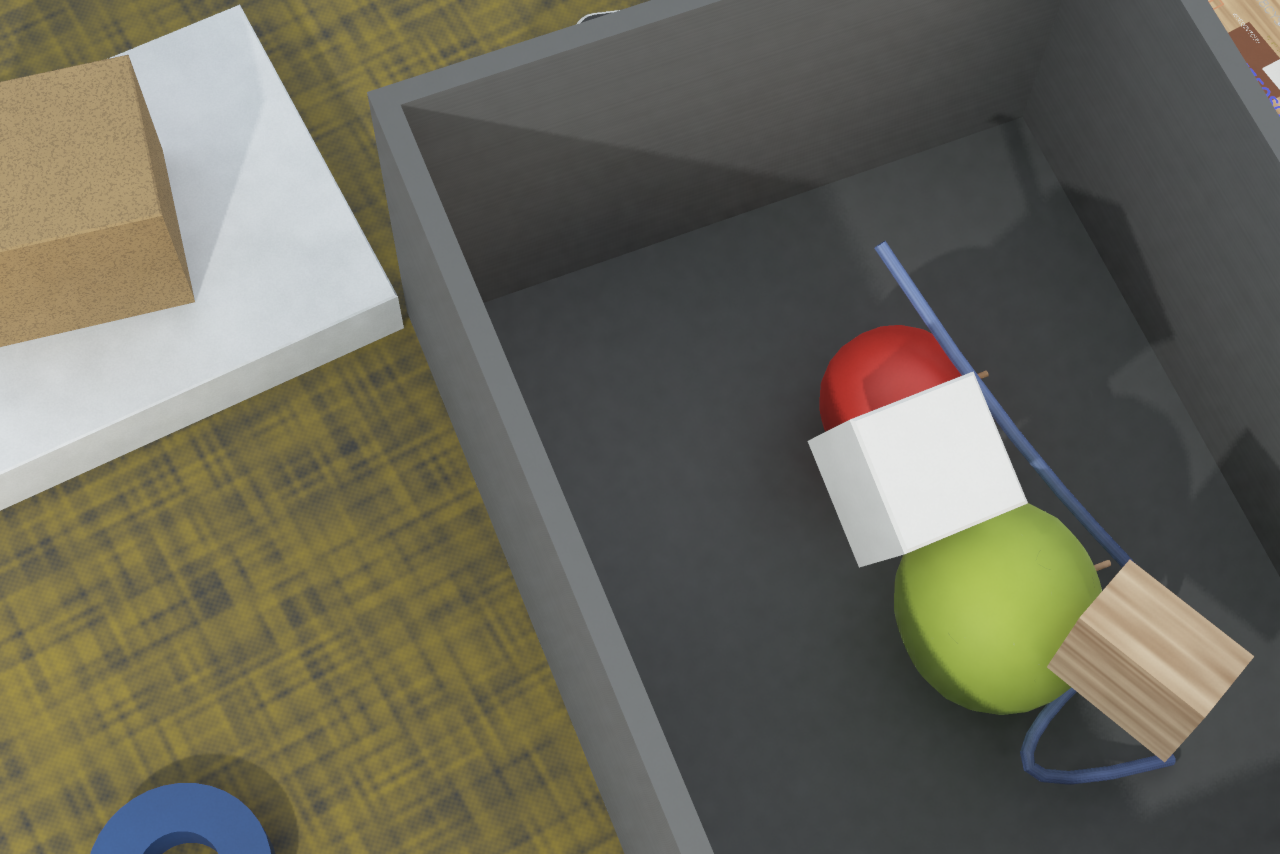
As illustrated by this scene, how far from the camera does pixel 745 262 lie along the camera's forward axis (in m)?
0.905

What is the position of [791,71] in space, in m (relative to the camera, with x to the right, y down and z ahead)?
(0.060, -0.141, 0.824)

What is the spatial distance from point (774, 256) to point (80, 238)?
0.295 meters

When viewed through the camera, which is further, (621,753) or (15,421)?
(15,421)

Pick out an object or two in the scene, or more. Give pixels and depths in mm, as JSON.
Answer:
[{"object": "cube", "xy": [917, 470], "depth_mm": 722}]

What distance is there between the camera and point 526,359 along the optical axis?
0.884 metres

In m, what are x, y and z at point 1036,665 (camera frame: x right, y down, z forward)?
(0.145, 0.087, 0.760)

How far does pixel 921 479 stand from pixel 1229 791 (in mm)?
203

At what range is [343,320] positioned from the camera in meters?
0.860

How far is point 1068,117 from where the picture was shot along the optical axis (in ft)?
2.925

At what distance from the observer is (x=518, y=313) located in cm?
89.3

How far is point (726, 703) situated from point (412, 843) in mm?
134

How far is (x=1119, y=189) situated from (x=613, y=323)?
0.220m

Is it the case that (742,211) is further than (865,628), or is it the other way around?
(742,211)

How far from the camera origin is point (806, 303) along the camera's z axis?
89.7 centimetres

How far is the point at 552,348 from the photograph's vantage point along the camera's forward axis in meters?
0.886

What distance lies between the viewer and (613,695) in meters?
0.656
